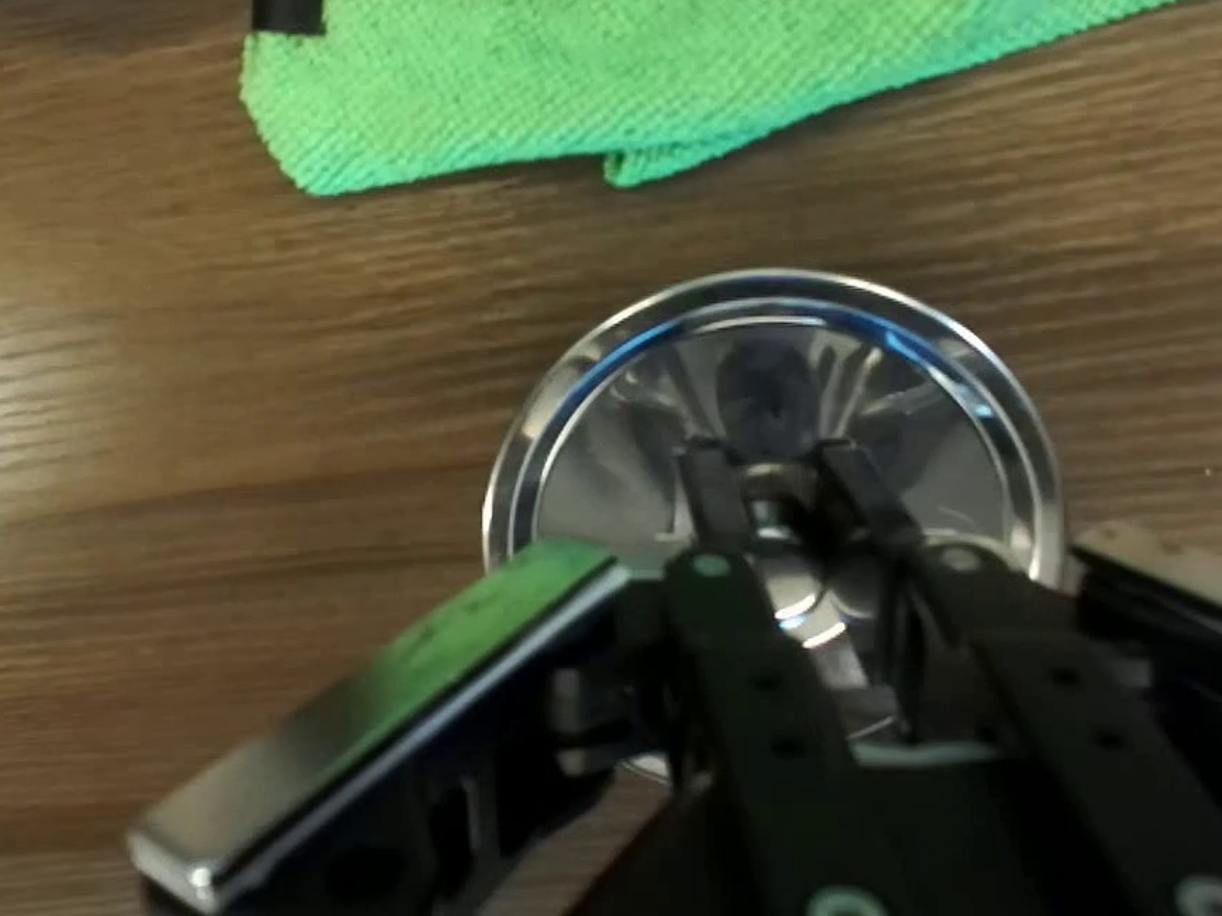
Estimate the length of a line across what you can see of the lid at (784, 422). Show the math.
Actual size ≈ 9.2 cm
Edge pixels: (521, 414), (1043, 431)
Size in the image = sqrt((1043 - 521)^2 + (431 - 414)^2) = 522 px
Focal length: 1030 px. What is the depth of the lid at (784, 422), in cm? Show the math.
Depth = focal length * actual size / size in the image = 1030 * 9.2 / 522 = 18.2 cm
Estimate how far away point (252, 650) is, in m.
0.25
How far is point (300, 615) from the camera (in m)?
0.24
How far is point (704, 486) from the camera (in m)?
0.16
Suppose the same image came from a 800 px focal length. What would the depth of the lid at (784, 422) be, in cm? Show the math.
Depth = focal length * actual size / size in the image = 800 * 9.2 / 522 = 14.1 cm
